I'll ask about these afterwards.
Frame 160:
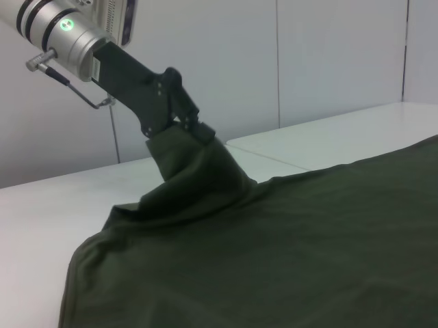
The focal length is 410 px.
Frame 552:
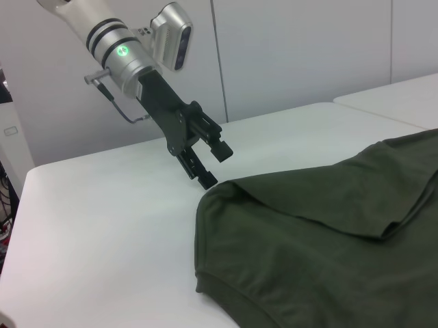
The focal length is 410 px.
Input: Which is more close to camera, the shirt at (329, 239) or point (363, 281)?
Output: Point (363, 281) is the nearer one.
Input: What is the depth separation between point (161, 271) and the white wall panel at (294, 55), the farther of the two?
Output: By about 498 millimetres.
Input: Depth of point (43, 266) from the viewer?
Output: Roughly 431 millimetres from the viewpoint.
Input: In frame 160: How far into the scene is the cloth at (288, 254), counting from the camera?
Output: It's about 408 millimetres away.
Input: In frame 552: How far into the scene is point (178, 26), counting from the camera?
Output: The camera is 497 millimetres from point (178, 26).
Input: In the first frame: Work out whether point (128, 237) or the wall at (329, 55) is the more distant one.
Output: The wall at (329, 55), it's more distant.
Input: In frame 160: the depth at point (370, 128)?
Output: Its depth is about 918 millimetres.
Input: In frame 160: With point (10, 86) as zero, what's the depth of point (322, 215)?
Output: Approximately -239 millimetres.
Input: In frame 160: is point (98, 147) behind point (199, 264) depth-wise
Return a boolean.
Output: True
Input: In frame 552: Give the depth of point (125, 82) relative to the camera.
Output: Approximately 489 millimetres.
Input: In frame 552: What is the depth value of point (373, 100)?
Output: About 838 millimetres from the camera.
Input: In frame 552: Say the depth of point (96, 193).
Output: Estimated at 593 millimetres.
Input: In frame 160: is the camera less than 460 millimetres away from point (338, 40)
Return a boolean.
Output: False
